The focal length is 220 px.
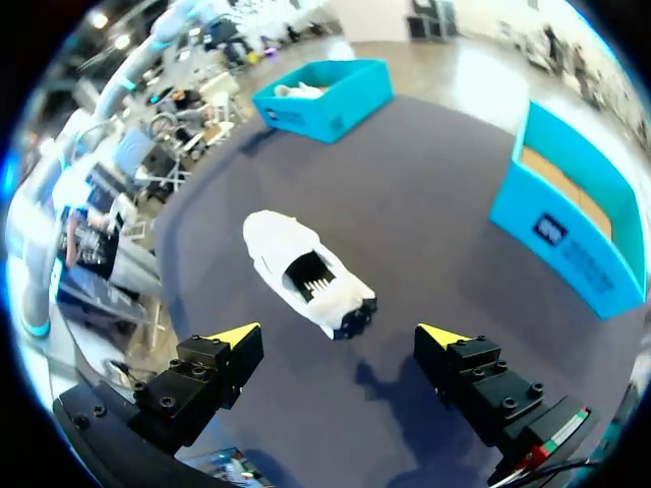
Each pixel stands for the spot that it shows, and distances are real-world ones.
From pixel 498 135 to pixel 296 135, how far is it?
23.02 inches

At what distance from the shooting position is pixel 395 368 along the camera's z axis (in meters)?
0.267

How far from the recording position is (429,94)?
1.719ft

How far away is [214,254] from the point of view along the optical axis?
0.467 m

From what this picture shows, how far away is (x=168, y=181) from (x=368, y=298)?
9.360ft

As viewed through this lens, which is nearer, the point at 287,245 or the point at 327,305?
the point at 327,305

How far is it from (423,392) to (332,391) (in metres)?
0.136

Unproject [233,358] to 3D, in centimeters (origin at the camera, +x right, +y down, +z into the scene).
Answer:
(-4.8, 4.9, 7.9)

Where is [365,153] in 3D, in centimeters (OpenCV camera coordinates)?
(6.1, -22.7, 46.2)

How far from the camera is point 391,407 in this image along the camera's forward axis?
0.791 ft

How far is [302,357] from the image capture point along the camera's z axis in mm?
310

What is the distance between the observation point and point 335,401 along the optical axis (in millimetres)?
266

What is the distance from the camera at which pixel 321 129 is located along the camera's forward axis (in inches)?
18.81

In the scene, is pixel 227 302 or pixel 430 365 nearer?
pixel 430 365

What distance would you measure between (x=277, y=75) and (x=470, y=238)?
509.4cm

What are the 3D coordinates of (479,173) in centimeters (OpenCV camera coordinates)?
(29.2, -16.1, 35.7)

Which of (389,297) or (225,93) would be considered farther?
(225,93)

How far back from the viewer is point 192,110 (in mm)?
2184

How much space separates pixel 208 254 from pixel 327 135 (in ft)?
1.413

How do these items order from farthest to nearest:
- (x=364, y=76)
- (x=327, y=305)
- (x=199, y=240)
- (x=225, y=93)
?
(x=225, y=93), (x=199, y=240), (x=364, y=76), (x=327, y=305)

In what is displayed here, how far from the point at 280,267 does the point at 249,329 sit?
164 millimetres

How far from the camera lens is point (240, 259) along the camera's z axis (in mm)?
432

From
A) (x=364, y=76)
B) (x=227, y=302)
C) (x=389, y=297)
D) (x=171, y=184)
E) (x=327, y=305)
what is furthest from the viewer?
(x=171, y=184)
